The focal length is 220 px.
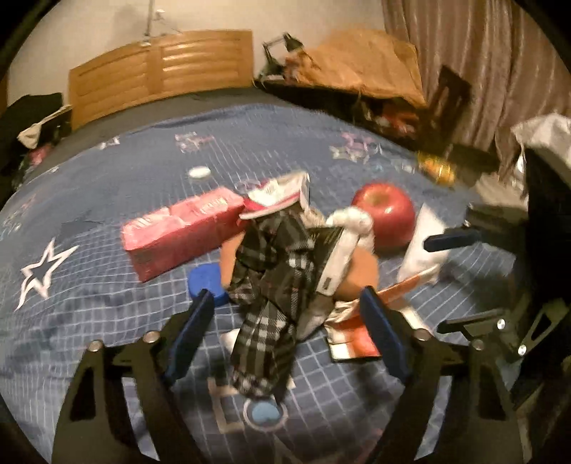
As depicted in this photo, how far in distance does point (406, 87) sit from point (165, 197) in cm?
157.8

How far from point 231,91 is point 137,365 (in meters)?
1.576

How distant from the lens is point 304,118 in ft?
1.980

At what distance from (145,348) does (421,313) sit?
202 millimetres

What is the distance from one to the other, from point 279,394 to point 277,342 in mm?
47

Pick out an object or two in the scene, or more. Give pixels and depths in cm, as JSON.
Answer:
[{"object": "red-and-white packet", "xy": [353, 343], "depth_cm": 13.4}, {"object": "wooden headboard", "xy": [161, 71], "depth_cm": 102.1}, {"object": "blue bedspread", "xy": [107, 286], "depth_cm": 15.3}, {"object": "yellow wrapper", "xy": [437, 170], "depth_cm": 35.1}, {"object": "tan cloth", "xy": [360, 68], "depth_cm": 119.7}, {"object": "blue cap", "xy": [205, 282], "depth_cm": 16.6}]

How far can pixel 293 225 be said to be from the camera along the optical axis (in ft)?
0.449

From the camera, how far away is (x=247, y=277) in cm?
14.2

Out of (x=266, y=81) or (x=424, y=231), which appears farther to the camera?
(x=266, y=81)

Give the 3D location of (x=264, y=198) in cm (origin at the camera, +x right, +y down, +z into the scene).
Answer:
(-2.3, -3.7, 21.2)

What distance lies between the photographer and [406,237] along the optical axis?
0.202 meters

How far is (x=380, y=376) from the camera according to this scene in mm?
123

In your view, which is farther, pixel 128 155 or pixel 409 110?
pixel 409 110

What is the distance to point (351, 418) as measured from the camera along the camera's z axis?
3.93 inches

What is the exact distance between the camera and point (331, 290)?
0.132 m

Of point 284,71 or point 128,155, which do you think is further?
point 284,71

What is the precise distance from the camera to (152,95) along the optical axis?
109.3 centimetres

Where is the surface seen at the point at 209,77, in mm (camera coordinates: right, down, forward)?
(-571, -1157, 1219)
